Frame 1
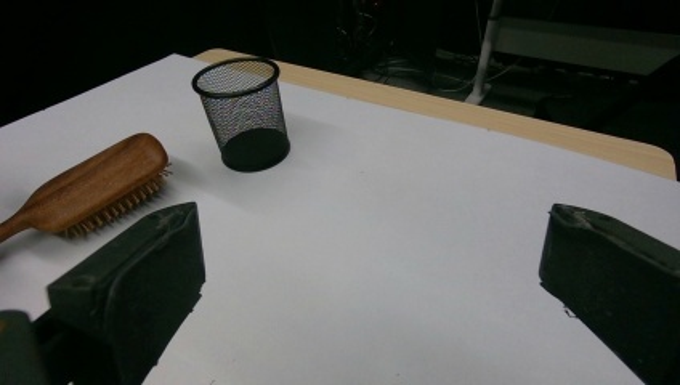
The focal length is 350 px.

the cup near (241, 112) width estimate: 7.6 centimeters
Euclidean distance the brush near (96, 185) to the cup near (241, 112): 15.4 centimeters
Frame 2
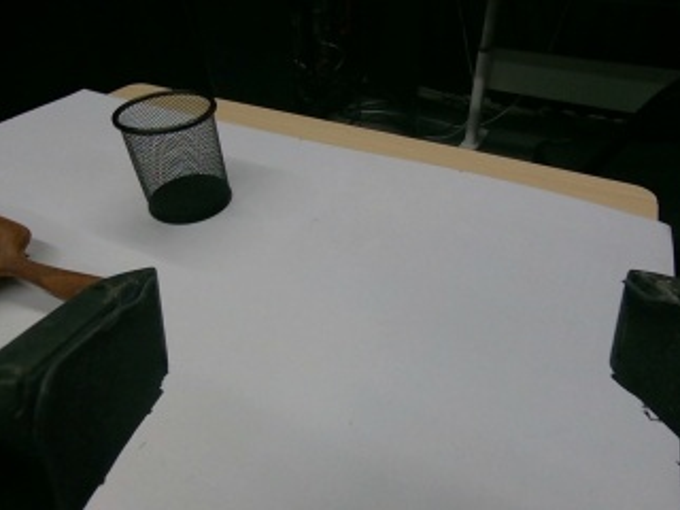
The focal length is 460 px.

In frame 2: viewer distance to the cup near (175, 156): 39.6 centimeters
